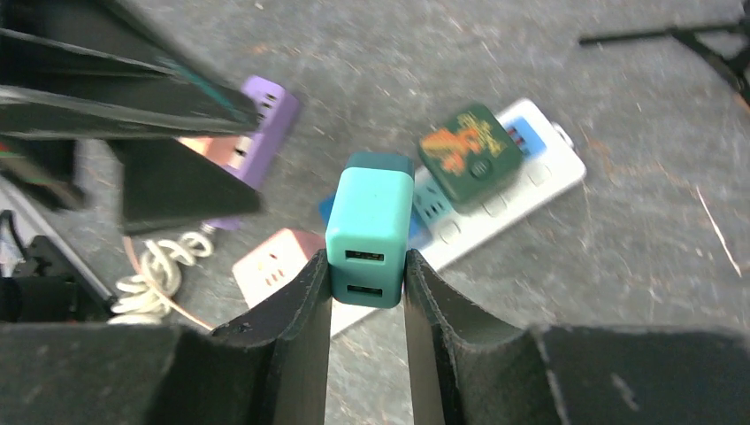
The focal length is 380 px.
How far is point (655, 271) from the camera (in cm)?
29.2
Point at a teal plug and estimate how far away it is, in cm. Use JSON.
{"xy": [368, 223], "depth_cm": 11.9}
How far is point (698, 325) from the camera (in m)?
0.280
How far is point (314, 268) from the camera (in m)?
0.119
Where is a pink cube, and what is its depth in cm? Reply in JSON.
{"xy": [266, 269], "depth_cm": 29.1}
